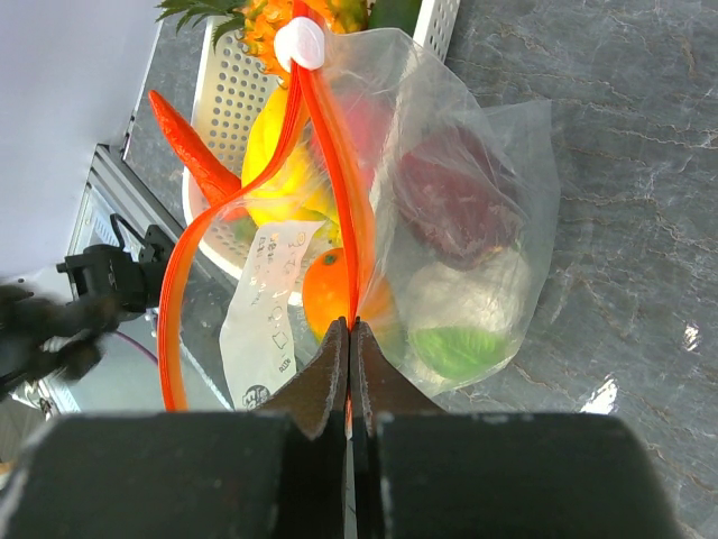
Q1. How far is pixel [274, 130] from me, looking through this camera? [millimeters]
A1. 384 mm.

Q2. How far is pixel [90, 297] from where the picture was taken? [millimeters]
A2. 481 mm.

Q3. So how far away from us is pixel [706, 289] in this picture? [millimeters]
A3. 289 mm.

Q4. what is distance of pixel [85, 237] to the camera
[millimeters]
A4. 781 mm.

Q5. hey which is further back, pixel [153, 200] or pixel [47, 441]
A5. Pixel [153, 200].

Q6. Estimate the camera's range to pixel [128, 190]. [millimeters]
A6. 688 mm.

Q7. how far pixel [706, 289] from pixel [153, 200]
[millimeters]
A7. 662 mm.

